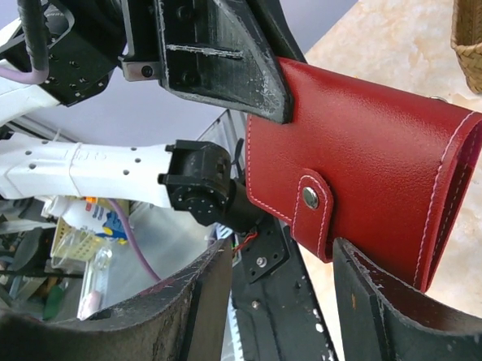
Input: For alignment with the red leather card holder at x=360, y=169, what lateral step should the arm take?
Output: Right: 0.028 meters.
